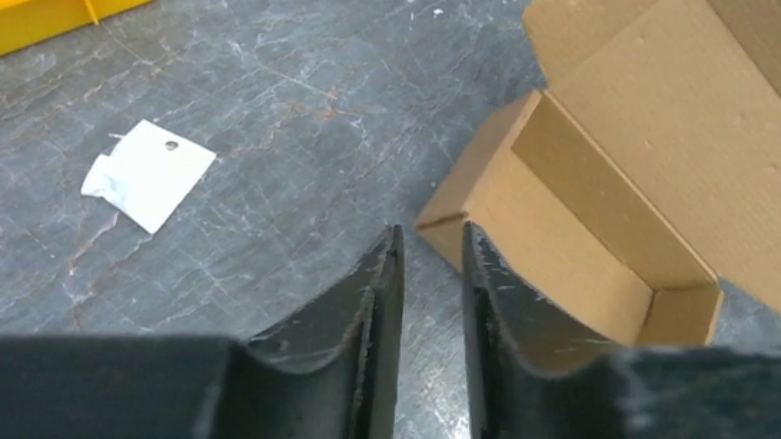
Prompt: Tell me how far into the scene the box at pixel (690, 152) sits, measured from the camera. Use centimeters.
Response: 32.4 centimeters

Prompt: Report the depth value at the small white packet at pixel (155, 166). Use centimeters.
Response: 33.9 centimeters

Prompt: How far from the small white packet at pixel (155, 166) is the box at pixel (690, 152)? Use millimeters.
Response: 319 millimeters

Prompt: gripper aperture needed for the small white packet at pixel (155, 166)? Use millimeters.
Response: 50 millimeters

